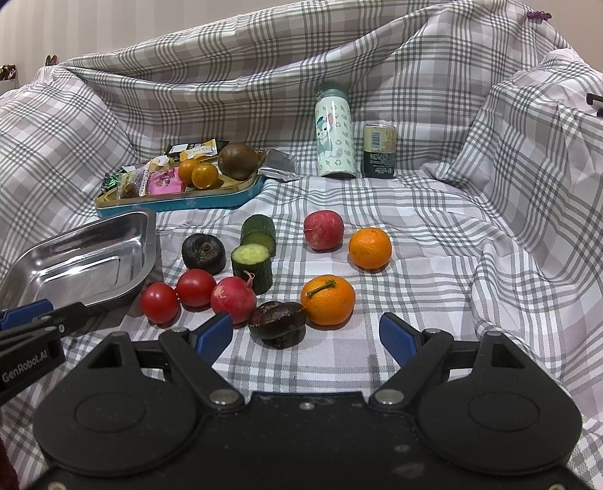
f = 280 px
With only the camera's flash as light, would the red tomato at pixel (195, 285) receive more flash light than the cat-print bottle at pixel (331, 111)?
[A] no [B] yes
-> B
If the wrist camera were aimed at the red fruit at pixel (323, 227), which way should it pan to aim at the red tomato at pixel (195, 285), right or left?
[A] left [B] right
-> A
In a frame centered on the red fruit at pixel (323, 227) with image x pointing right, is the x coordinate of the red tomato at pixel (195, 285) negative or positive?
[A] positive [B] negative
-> B
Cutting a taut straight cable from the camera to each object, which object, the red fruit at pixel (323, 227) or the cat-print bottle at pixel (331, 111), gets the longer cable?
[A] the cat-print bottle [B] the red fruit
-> A
